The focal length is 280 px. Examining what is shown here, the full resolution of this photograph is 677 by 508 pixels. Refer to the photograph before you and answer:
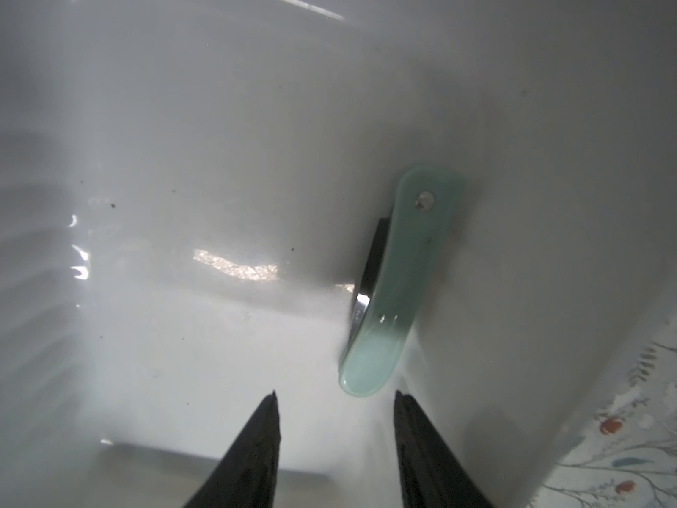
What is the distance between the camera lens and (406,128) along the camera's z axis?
0.299 ft

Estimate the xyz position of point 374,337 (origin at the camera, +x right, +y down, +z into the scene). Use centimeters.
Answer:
(1.4, 3.1, 11.3)

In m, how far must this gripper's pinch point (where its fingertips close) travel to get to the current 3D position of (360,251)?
0.05

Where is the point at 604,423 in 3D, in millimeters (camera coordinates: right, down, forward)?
(142, 84, 150)

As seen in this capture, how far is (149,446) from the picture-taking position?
14.8 centimetres

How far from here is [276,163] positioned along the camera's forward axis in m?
0.10

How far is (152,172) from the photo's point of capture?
0.321ft

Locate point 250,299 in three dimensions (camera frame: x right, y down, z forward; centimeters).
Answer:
(-3.6, 1.7, 11.8)

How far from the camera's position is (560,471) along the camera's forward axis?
0.16m

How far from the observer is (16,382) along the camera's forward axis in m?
0.10

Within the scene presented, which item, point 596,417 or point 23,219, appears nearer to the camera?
point 23,219

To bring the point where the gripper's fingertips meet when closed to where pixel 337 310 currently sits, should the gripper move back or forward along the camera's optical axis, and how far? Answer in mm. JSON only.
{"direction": "forward", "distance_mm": 23}

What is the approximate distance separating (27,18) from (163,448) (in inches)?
6.70

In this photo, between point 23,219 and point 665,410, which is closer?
point 23,219

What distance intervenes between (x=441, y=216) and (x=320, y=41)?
0.06m

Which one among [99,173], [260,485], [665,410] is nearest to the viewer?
[260,485]

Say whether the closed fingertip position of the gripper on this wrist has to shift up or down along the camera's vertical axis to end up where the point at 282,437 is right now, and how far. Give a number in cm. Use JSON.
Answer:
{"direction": "down", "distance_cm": 3.8}

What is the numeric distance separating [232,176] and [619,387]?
0.20m

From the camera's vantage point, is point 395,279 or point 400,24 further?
point 395,279

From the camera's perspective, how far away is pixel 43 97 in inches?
3.55

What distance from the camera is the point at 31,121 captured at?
0.306 ft

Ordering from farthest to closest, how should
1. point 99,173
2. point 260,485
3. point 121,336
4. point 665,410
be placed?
point 665,410 → point 121,336 → point 99,173 → point 260,485

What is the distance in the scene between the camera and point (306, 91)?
8.8 centimetres

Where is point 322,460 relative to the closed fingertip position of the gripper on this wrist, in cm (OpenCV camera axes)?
(-1.1, 5.5, 6.0)

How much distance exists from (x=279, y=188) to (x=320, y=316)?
52 mm

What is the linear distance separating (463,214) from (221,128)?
0.282ft

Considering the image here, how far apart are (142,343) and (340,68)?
0.13 metres
